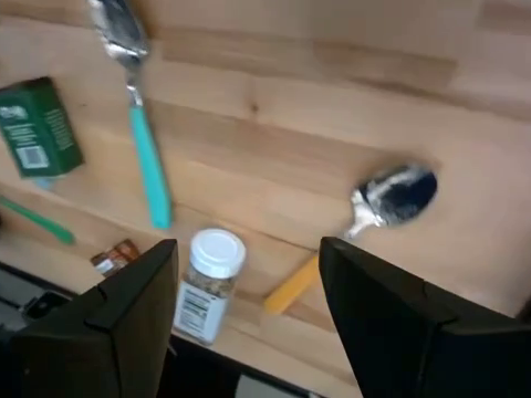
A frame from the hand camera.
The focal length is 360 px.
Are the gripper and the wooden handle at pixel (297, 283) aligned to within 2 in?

no

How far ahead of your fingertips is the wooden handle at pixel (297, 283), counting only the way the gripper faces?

16.7 cm

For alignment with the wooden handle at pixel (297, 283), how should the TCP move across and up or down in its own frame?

right 5.2 cm and down 12.1 cm

